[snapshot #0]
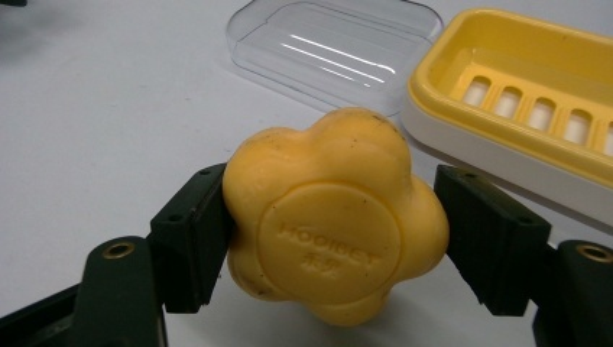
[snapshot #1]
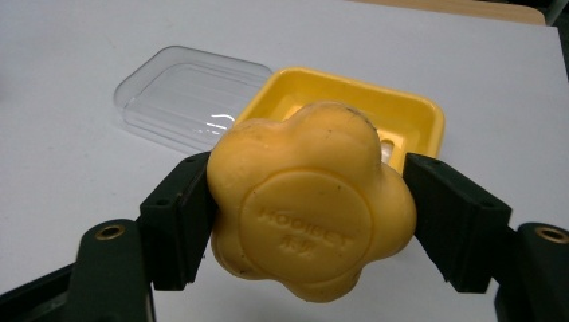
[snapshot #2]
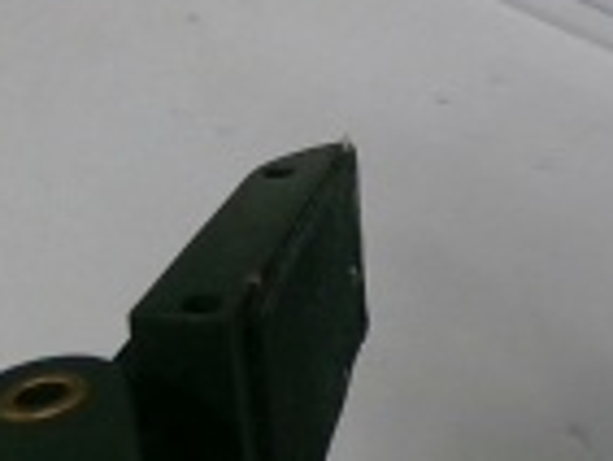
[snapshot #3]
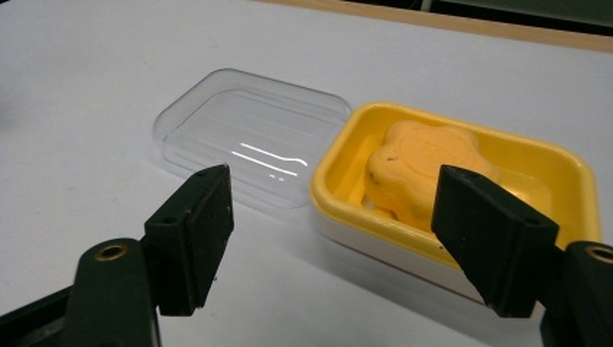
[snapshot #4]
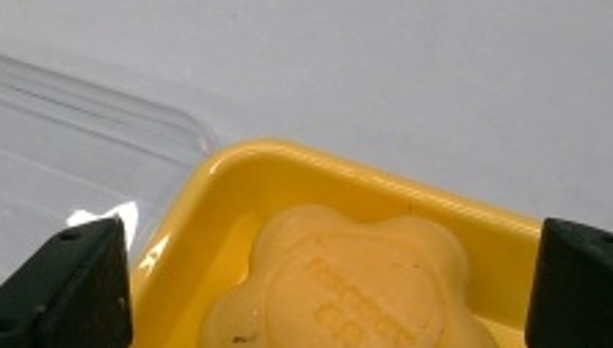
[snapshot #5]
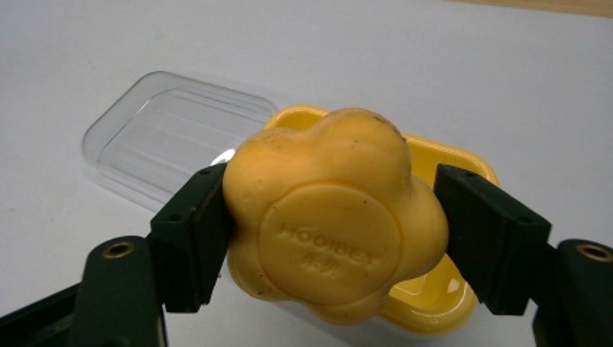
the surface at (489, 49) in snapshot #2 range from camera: 16.6 cm
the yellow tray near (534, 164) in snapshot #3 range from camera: 17.6 cm
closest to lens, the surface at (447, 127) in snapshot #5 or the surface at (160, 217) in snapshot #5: the surface at (160, 217) in snapshot #5
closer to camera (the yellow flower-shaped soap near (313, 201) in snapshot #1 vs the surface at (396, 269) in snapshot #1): the yellow flower-shaped soap near (313, 201) in snapshot #1
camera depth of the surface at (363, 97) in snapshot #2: 16.6 cm
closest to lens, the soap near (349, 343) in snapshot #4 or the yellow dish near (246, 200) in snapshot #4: the soap
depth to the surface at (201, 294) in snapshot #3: 7.2 cm
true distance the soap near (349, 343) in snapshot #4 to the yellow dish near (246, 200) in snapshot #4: 6.1 cm
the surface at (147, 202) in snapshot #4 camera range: 19.5 cm
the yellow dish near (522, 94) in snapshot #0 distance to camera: 17.5 cm
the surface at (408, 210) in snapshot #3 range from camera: 14.9 cm
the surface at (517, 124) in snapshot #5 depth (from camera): 21.3 cm
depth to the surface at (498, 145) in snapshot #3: 18.0 cm
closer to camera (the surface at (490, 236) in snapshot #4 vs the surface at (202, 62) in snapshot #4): the surface at (490, 236) in snapshot #4
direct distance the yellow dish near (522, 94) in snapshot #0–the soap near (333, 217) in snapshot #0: 16.4 cm
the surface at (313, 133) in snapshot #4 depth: 21.2 cm
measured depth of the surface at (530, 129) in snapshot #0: 12.6 cm
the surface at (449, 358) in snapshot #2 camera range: 13.6 cm
